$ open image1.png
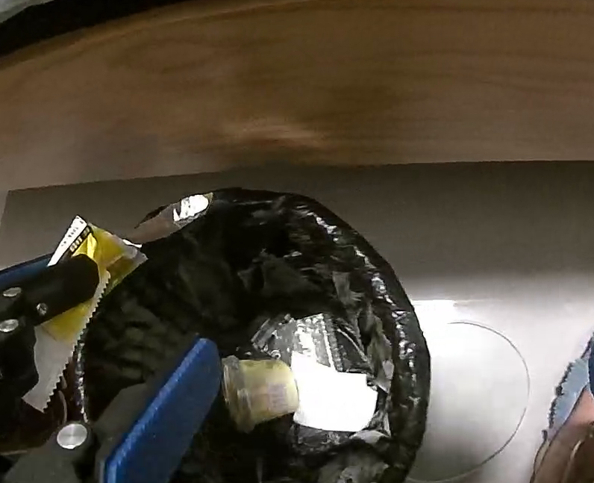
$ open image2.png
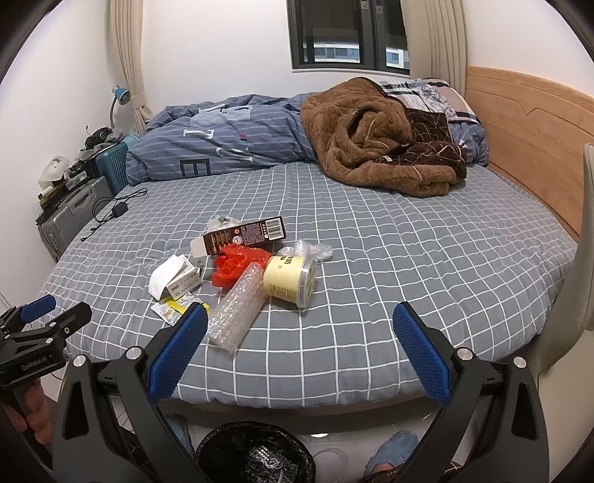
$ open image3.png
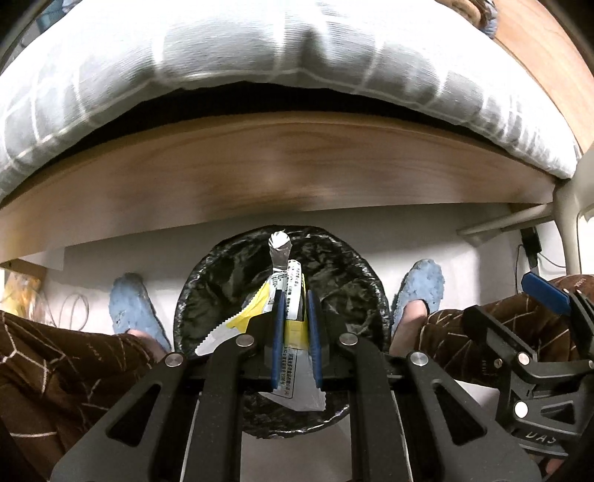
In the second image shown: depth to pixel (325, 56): 106 cm
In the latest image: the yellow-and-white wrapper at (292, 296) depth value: 11 cm
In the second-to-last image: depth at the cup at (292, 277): 33 cm
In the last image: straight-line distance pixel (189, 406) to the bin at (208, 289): 25 cm
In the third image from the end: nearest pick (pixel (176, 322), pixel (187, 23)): pixel (187, 23)
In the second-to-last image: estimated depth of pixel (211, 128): 90 cm
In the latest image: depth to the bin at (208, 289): 29 cm
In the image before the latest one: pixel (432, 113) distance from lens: 84 cm
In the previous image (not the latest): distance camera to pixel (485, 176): 81 cm
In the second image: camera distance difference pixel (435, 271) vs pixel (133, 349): 35 cm
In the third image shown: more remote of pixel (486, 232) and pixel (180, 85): pixel (486, 232)
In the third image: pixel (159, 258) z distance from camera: 48 cm
